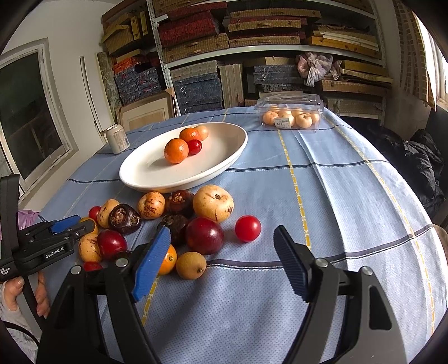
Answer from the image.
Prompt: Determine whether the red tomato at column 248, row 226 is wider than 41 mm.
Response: No.

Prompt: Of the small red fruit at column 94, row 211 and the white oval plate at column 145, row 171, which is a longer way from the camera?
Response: The white oval plate.

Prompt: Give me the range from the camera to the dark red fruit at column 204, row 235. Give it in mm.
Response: Roughly 159 mm.

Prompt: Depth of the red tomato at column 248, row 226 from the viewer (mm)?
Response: Roughly 169 mm.

